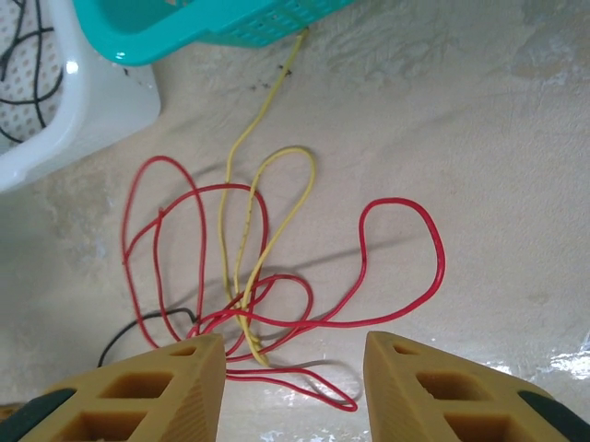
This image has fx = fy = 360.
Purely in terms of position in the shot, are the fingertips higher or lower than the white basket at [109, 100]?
lower
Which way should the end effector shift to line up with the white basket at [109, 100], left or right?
left
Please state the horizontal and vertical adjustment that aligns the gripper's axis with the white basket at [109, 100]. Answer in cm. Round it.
10 to the left, then 4 up
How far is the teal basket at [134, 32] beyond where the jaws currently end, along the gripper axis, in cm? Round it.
11
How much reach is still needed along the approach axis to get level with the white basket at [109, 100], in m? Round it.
0.14
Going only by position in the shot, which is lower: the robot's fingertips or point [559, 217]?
the robot's fingertips
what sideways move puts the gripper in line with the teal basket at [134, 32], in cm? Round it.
7 to the left
